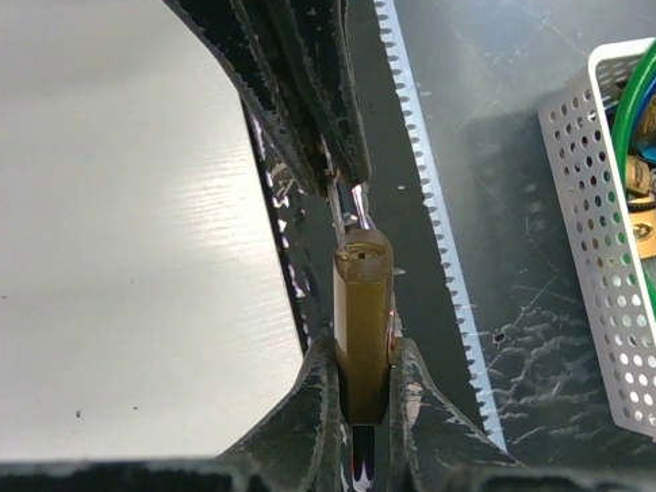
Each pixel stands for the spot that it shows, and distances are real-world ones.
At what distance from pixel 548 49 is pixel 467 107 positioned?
0.312ft

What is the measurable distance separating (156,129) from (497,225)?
0.850 feet

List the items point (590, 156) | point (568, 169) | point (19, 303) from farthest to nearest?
1. point (568, 169)
2. point (590, 156)
3. point (19, 303)

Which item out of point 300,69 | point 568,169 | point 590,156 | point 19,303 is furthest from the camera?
point 568,169

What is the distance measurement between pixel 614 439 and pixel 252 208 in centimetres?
33.8

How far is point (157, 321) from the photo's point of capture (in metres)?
0.394

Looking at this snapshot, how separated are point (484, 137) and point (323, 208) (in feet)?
0.473

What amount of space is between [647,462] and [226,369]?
1.134 ft

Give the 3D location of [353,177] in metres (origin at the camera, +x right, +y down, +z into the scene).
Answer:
(0.005, -0.013, 0.115)

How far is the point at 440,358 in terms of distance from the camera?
426mm

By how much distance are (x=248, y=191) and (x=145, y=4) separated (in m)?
0.146

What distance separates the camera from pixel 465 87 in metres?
0.462

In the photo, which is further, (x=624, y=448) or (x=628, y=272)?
(x=624, y=448)

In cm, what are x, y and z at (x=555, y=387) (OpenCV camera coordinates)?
(17.9, 11.1, 44.1)

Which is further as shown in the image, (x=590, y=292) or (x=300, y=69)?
(x=590, y=292)

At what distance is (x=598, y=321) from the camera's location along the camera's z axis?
0.440m

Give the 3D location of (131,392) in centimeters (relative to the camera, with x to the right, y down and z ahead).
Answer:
(-12.6, 9.5, 38.5)

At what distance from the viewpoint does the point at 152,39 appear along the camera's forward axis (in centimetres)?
41.8

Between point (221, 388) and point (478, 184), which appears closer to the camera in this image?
point (221, 388)

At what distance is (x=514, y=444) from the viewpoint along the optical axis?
428 millimetres

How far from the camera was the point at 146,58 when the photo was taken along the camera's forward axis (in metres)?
0.416

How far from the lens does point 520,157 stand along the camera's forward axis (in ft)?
1.519

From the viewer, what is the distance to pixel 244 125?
0.423 m
